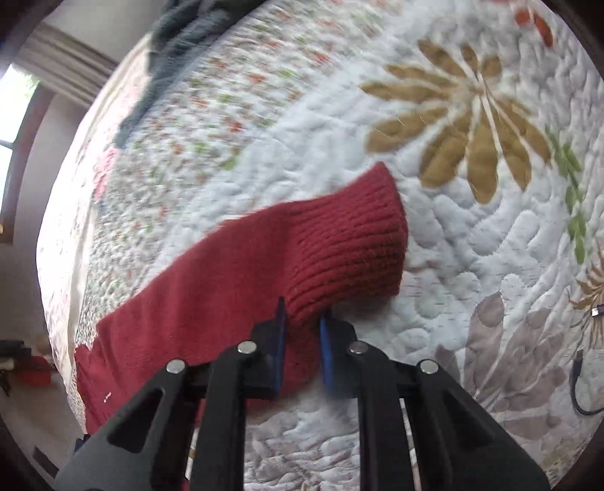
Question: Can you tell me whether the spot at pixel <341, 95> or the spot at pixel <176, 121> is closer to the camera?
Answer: The spot at pixel <341, 95>.

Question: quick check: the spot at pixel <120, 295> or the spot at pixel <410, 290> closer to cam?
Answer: The spot at pixel <410, 290>.

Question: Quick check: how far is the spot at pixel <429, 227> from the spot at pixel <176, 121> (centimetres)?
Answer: ~21.7cm.

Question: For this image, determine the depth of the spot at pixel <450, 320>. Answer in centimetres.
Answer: ~9.3cm.

